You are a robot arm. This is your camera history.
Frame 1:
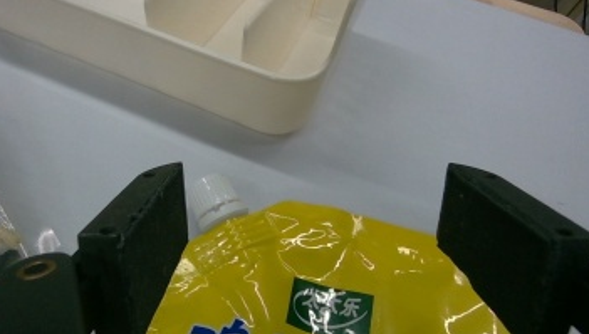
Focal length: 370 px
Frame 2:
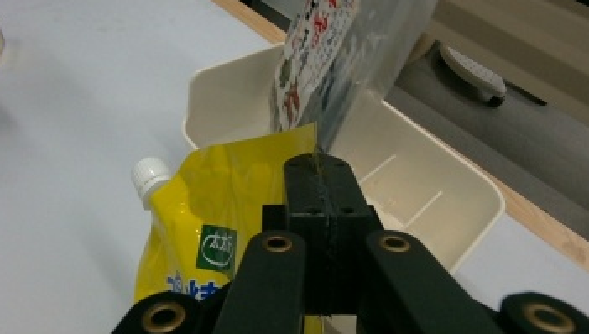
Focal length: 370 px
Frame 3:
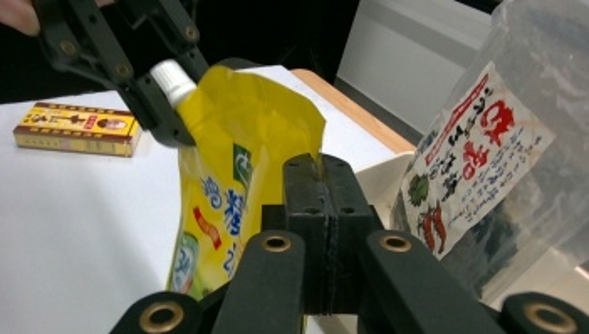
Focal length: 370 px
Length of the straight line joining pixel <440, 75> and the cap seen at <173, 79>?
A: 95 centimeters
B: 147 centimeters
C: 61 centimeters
B
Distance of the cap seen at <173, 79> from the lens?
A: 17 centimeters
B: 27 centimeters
A
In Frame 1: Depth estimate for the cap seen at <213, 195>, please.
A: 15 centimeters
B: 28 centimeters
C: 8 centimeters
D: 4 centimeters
A
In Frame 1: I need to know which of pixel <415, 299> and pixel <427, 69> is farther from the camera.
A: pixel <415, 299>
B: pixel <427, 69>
B
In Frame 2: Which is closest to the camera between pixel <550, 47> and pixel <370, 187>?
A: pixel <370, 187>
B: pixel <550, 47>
A
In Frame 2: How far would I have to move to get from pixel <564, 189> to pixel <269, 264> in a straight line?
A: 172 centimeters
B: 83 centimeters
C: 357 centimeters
A
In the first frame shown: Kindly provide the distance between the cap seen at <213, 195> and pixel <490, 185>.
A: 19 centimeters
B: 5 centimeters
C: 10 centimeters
C
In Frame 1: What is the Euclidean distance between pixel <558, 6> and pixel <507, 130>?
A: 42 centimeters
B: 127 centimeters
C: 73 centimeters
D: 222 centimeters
B
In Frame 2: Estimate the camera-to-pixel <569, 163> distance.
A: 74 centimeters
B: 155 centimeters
B
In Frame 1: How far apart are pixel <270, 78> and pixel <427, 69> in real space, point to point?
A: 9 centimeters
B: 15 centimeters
B
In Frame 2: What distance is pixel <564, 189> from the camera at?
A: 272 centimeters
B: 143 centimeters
B
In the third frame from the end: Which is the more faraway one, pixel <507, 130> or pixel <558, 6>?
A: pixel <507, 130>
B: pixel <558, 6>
B
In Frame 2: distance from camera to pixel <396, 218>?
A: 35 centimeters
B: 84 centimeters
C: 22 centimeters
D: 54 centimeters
A
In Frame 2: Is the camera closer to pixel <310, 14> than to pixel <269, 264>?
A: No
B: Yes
A
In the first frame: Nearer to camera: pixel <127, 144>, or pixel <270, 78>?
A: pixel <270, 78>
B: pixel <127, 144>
A
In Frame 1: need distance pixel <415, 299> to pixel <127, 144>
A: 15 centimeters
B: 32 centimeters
A
